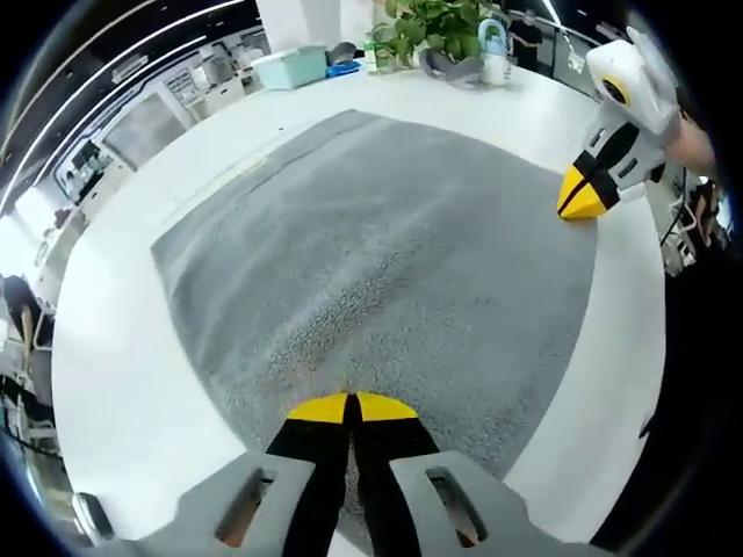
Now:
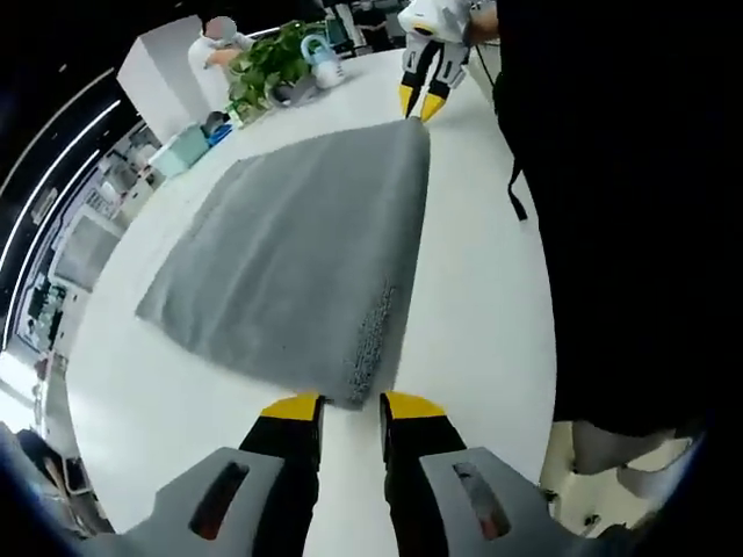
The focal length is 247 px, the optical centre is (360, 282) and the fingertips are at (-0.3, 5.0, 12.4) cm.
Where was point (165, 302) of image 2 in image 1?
[187, 267]
